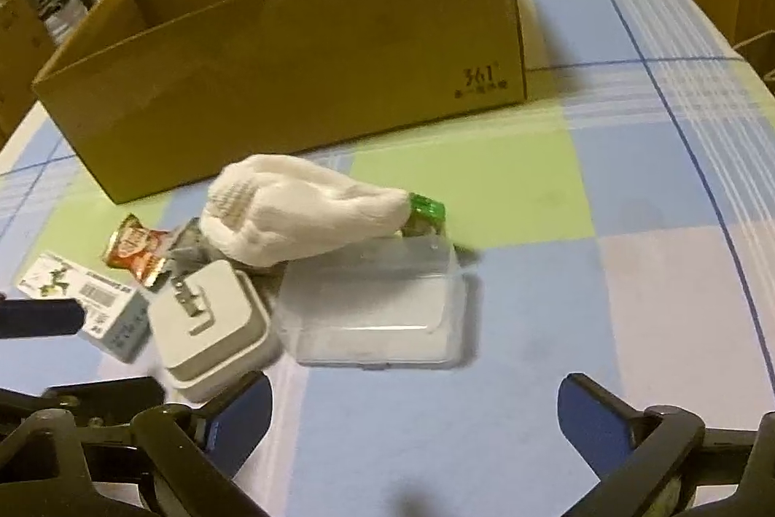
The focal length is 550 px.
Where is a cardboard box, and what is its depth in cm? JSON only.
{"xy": [340, 17], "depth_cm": 30.8}
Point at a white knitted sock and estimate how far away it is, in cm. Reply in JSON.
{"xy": [271, 208], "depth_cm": 24.1}
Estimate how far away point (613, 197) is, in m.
0.302
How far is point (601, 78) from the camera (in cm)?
37.8
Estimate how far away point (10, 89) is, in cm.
106.3
